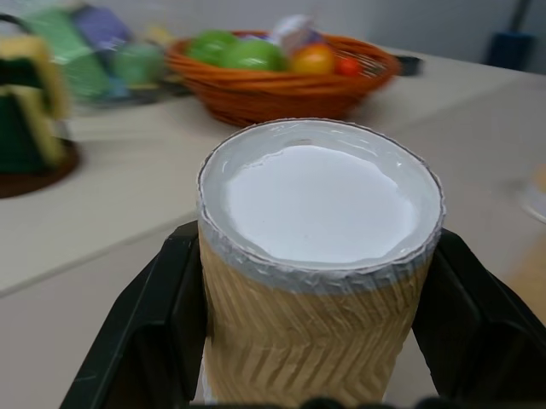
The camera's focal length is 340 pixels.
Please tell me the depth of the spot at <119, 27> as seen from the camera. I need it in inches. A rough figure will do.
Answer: 17 in.
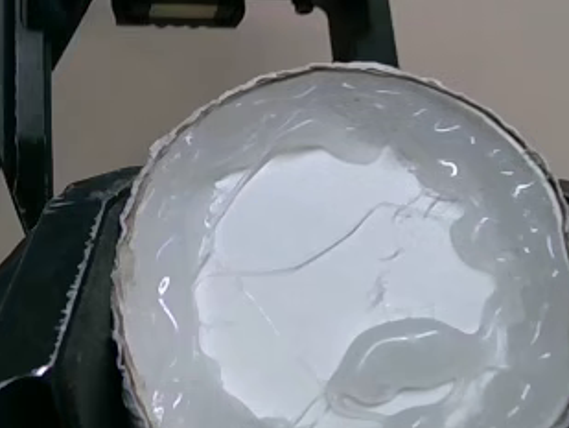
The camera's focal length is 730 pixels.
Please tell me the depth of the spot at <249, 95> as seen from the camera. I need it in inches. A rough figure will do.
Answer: 3 in.
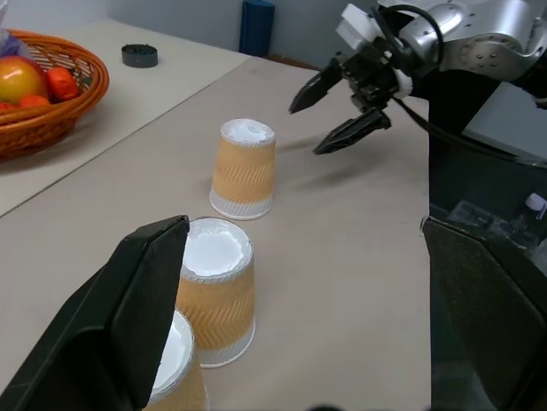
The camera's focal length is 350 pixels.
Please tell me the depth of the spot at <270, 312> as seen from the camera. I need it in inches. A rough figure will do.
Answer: 11 in.
